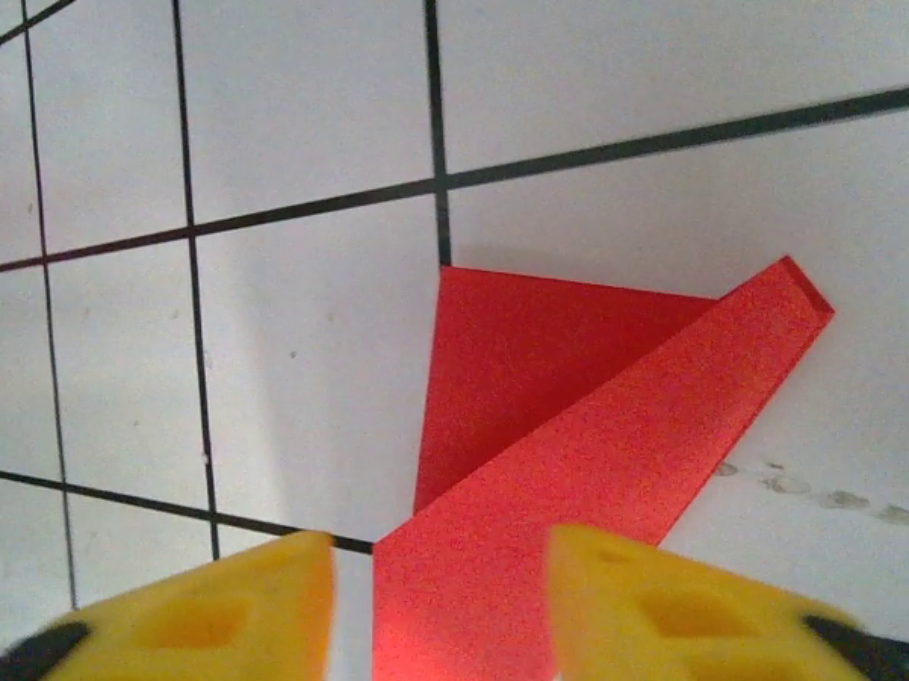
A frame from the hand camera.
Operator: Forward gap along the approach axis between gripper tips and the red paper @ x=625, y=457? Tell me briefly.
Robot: About 3.6 centimetres along the axis.
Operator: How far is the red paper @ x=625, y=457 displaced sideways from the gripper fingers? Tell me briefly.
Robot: Close to 4.1 centimetres to the right.
